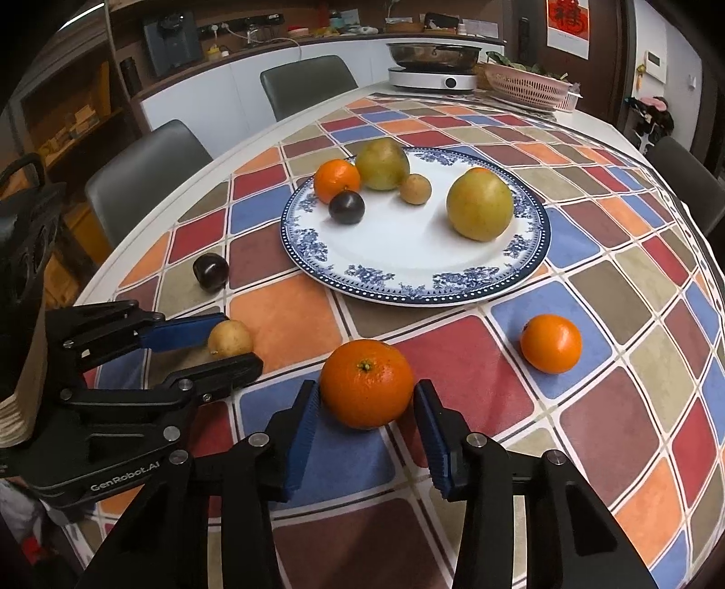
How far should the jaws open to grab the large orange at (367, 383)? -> 38 millimetres or so.
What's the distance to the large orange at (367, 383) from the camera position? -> The camera is 104 millimetres from the large orange at (367, 383).
